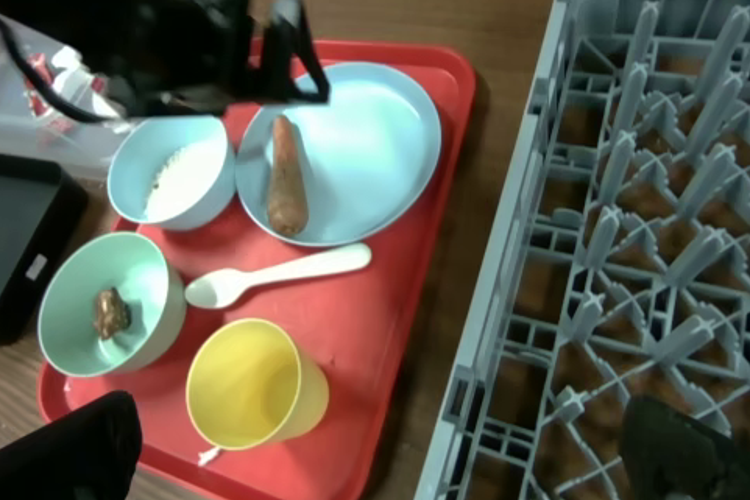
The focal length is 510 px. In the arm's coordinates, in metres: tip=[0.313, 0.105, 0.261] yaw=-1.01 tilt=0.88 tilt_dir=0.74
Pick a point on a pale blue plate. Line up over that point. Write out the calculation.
Pale blue plate: pixel (370, 134)
Spot straight below the gripper: (458, 450)
Error right in the image ≈ -0.069 m
Error up in the image ≈ 0.263 m
Image right, in the arm's axes = (cos(yaw), sin(yaw)) = (cos(-1.01), sin(-1.01)) = (0.532, -0.847)
Image up, in the arm's axes = (-sin(yaw), cos(yaw)) = (0.847, 0.532)
Move = error right × image right + error up × image up = -0.069 × (0.532, -0.847) + 0.263 × (0.847, 0.532) = (0.186, 0.198) m
New position = tip + move = (0.313, 0.105) + (0.186, 0.198) = (0.499, 0.303) m
Distance to move = √(0.186² + 0.198²) = 0.272 m
Already lined up (within 0.02 m)? 0.272 ≥ 0.02, so no
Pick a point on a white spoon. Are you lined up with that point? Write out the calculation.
White spoon: pixel (217, 288)
Spot straight below the gripper: (458, 450)
Error right in the image ≈ -0.195 m
Error up in the image ≈ 0.125 m
Image right, in the arm's axes = (cos(yaw), sin(yaw)) = (cos(-1.01), sin(-1.01)) = (0.532, -0.847)
Image up, in the arm's axes = (-sin(yaw), cos(yaw)) = (0.847, 0.532)
Move = error right × image right + error up × image up = -0.195 × (0.532, -0.847) + 0.125 × (0.847, 0.532) = (0.002, 0.232) m
New position = tip + move = (0.313, 0.105) + (0.002, 0.232) = (0.315, 0.337) m
Distance to move = √(0.002² + 0.232²) = 0.232 m
Lined up (within 0.02 m)? 0.232 ≥ 0.02, so no
